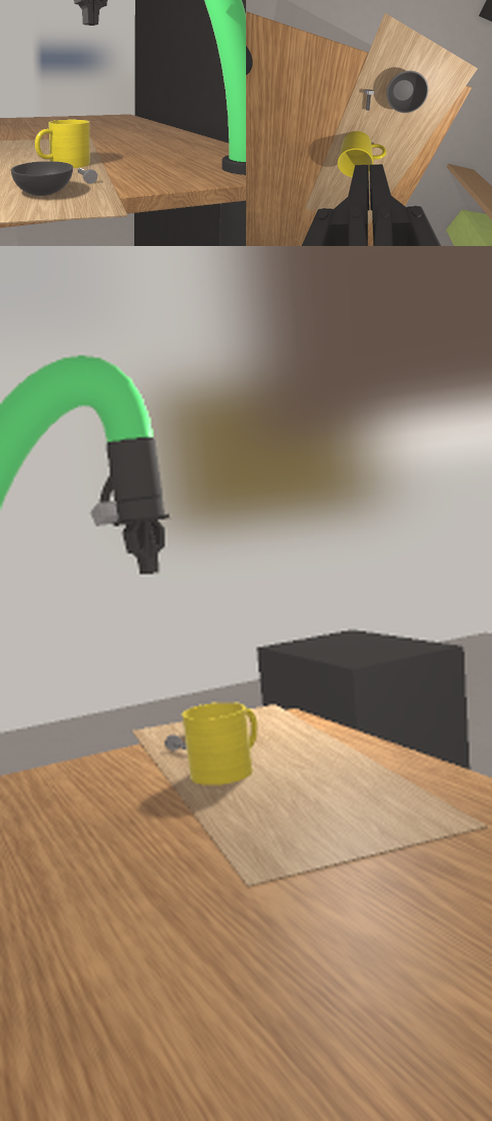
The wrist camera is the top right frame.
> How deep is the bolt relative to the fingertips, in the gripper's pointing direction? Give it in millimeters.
253 millimeters.
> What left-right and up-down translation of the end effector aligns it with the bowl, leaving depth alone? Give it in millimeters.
Right: 101 millimeters and up: 10 millimeters.
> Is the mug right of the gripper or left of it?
Left.
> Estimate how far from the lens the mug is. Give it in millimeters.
410 millimeters.
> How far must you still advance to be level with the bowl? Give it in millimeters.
269 millimeters.
